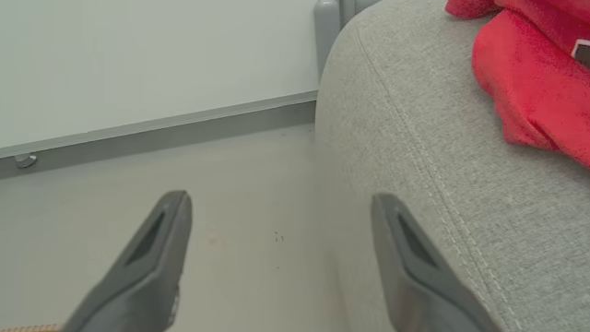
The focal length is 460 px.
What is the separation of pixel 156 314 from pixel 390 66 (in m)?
0.286

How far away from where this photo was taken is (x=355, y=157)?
1.079 feet

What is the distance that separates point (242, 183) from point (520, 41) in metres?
0.521

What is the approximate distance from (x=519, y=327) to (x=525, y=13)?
0.178 meters

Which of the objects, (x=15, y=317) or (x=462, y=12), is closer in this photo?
(x=462, y=12)

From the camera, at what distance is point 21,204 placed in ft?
2.421

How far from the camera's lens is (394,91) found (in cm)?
31.7

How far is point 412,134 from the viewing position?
283 millimetres

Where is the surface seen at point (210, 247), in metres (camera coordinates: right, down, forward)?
(-0.119, 0.116, 0.632)

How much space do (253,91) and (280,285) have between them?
0.331 m

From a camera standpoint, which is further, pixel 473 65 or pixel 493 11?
pixel 493 11

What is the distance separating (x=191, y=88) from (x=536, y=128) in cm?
58.8

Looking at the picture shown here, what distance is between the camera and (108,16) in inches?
24.80

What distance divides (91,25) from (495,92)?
580mm

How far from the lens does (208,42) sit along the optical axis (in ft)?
2.242

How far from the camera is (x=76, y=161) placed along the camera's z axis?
2.660 feet

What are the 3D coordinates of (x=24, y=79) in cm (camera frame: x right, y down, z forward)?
(-41.6, -13.3, 66.6)

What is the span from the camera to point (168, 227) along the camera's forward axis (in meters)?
0.097

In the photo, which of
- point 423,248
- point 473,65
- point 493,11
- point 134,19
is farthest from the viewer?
point 134,19

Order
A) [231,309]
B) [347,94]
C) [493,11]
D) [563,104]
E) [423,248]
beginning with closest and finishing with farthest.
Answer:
[423,248]
[563,104]
[493,11]
[347,94]
[231,309]

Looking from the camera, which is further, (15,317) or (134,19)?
(134,19)

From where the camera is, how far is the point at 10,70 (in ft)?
2.140

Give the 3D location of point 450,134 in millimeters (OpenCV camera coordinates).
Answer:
(88, -18, 265)
